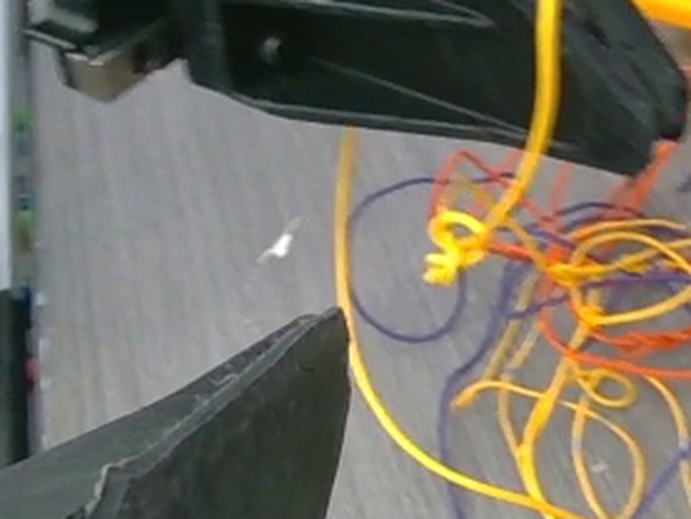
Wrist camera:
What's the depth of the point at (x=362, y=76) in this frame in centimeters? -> 20.5 cm
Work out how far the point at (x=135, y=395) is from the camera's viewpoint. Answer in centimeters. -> 41.3 cm
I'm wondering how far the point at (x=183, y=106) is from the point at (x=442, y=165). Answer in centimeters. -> 14.9 cm
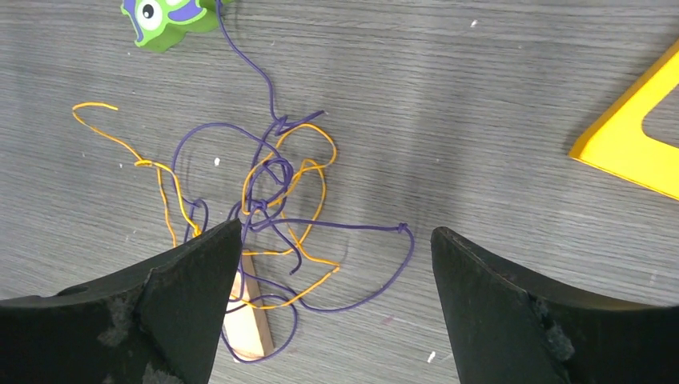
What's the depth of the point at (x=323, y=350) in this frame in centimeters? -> 23.4 cm
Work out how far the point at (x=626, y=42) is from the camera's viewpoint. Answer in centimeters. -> 16.4 cm
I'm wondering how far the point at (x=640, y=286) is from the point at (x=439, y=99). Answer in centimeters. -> 14.4 cm
